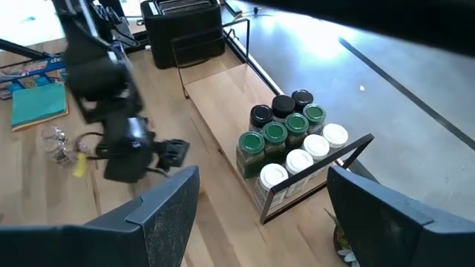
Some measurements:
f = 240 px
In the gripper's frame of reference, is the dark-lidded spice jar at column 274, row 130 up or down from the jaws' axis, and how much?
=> down by 3.4 inches
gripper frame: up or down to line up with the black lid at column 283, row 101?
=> down
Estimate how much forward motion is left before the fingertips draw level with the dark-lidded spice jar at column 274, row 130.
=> about 12.1 inches
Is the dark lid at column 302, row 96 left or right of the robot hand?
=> right
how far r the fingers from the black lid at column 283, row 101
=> about 14.6 inches
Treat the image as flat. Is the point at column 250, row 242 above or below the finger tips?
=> below
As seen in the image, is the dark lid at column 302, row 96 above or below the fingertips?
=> above
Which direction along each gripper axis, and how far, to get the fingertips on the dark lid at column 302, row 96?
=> right by 4.3 inches, down by 1.6 inches, forward by 14.9 inches
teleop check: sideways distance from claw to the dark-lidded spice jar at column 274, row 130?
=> right by 1.9 inches
